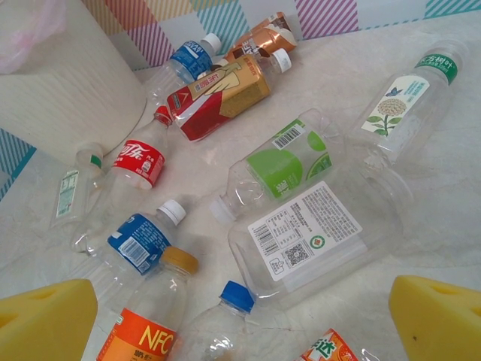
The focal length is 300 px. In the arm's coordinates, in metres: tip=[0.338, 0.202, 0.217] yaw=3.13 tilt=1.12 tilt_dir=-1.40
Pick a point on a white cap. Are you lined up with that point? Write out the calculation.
White cap: pixel (174, 210)
Spot straight below the gripper: (320, 347)
Gap right in the picture ≈ -0.152 m
Gap up in the picture ≈ 0.156 m
Picture right, in the arm's axes = (cos(yaw), sin(yaw)) = (cos(3.13), sin(3.13)) = (-1.000, 0.012)
Picture up, in the arm's axes = (-sin(yaw), cos(yaw)) = (-0.012, -1.000)
Move = gap right × picture right + gap up × picture up = -0.152 × (-1.000, 0.012) + 0.156 × (-0.012, -1.000) = (0.150, -0.158) m
Target = tip + move = (0.338, 0.202) + (0.150, -0.158) = (0.488, 0.044) m
Distance to move = √(0.150² + (-0.158)²) = 0.218 m
Lined up (within 0.02 m)? 0.218 ≥ 0.02, so no
